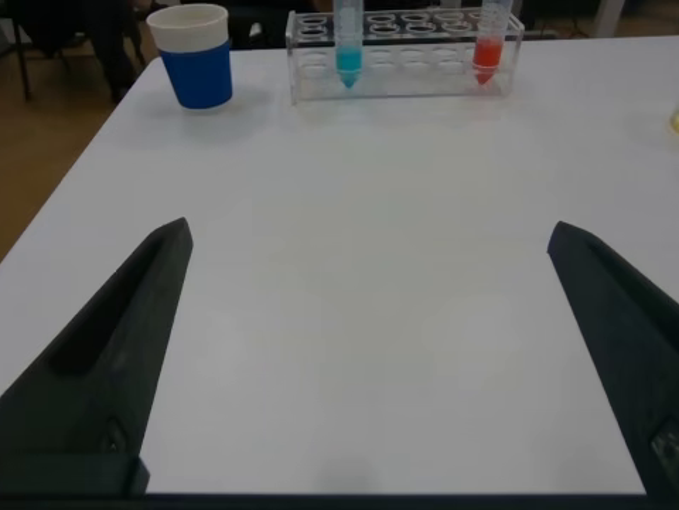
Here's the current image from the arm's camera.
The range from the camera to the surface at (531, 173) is 0.39 m.
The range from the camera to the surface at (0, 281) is 0.31 m.
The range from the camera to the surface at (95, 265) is 0.32 m.
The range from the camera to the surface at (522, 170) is 0.39 m.
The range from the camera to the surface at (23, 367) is 0.26 m.
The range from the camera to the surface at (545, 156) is 0.41 m.
